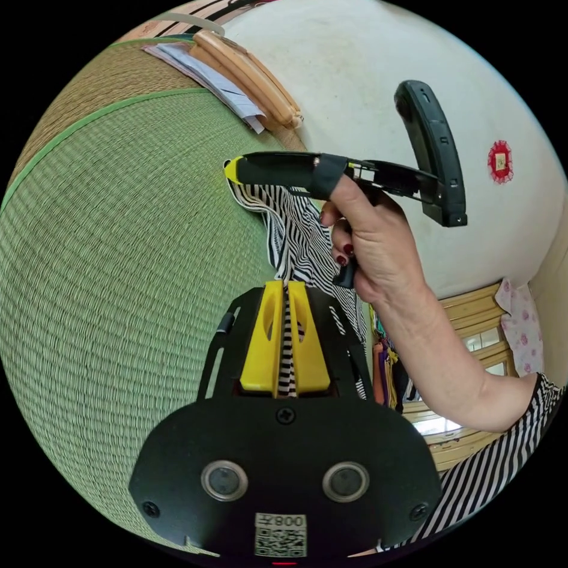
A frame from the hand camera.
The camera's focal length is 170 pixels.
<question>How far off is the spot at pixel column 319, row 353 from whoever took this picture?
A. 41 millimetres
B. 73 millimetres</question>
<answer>B</answer>
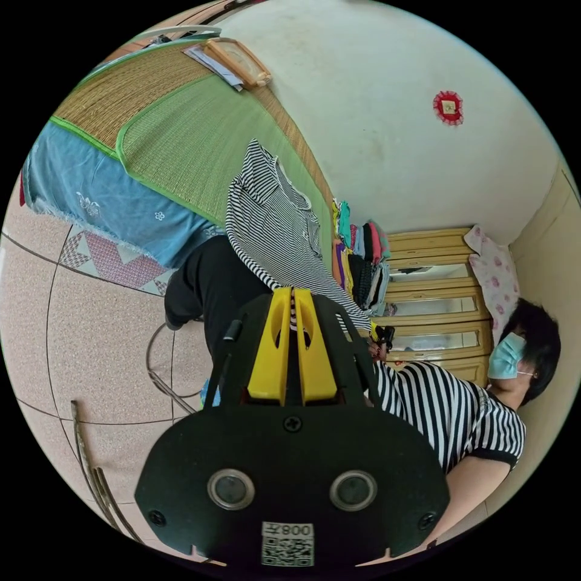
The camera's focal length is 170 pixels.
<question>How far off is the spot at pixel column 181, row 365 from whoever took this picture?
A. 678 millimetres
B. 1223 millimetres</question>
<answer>A</answer>
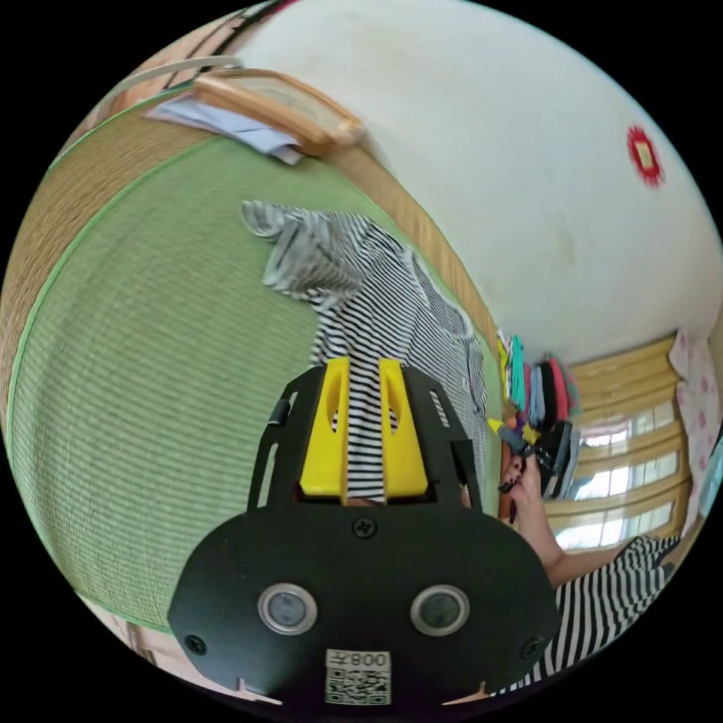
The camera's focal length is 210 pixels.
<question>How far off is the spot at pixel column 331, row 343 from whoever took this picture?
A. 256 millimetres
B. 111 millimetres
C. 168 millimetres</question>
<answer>A</answer>
